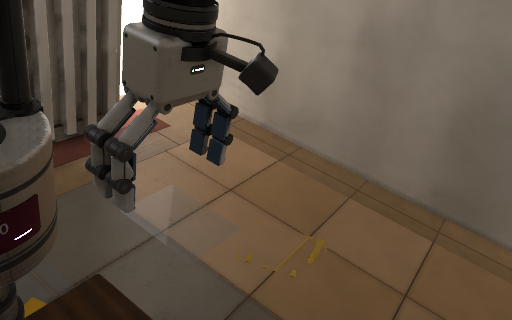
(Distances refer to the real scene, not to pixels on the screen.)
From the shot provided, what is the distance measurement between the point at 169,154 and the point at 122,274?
1.123 meters

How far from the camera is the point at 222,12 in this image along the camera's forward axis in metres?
3.406

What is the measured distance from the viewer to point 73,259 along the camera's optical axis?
1949 millimetres

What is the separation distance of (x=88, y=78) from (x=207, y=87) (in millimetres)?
2516

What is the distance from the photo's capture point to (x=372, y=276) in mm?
2252

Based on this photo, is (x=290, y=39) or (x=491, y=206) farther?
(x=290, y=39)

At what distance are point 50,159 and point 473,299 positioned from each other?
2278 mm

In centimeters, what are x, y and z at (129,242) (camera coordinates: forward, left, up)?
(211.1, 65.0, -42.4)

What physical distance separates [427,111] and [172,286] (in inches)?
76.62

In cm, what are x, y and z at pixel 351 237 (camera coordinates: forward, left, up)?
(249.6, -58.0, -47.1)

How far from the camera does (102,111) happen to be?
9.598 feet

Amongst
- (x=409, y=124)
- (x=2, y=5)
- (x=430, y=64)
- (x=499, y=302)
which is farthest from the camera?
(x=409, y=124)

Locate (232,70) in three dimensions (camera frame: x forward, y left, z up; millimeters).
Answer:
(3542, 203, 772)

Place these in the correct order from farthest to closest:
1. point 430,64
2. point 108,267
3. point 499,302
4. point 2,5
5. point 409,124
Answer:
point 409,124 → point 430,64 → point 499,302 → point 108,267 → point 2,5

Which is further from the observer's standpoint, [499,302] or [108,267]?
[499,302]

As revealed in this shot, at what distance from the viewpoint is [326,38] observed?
295.7 centimetres

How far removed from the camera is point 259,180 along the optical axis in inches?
111.55

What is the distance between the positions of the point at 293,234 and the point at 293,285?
0.392 metres

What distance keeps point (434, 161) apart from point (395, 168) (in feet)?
0.907

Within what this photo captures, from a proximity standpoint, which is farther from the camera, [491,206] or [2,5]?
[491,206]

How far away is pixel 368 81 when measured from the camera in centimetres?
288.2

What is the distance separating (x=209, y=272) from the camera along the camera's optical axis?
2043 millimetres

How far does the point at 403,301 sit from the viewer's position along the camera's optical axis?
2138 mm
